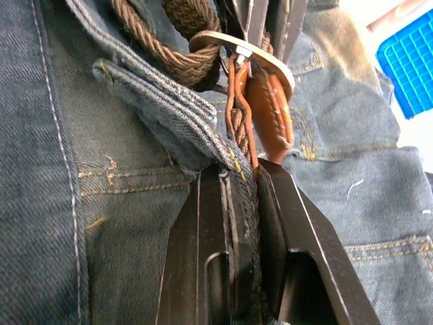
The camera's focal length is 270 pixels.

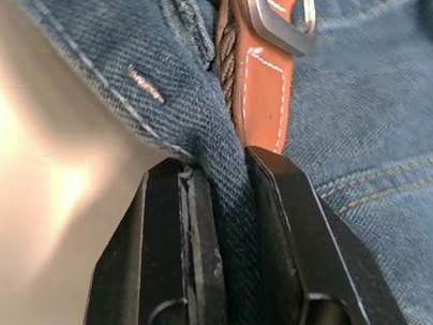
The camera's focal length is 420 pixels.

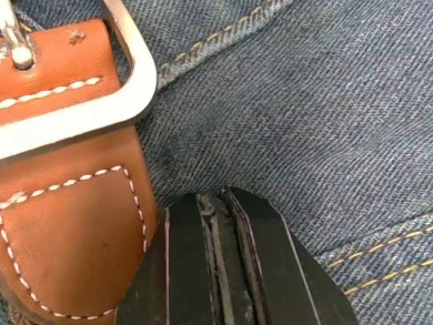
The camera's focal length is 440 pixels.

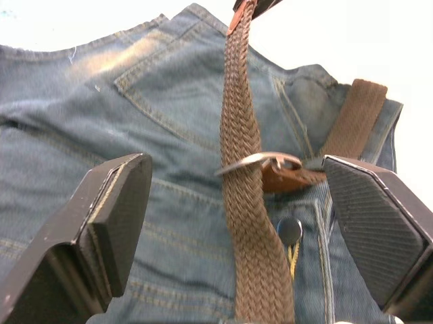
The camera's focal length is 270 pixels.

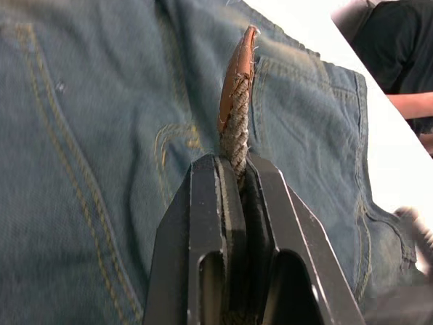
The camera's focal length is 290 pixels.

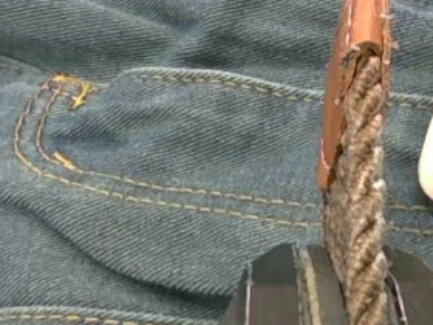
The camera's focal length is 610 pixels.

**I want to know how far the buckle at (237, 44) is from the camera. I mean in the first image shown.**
8 cm

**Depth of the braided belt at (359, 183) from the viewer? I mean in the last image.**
7 cm

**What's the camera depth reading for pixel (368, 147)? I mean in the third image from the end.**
24 cm

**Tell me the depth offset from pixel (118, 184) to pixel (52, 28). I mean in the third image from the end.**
26 cm

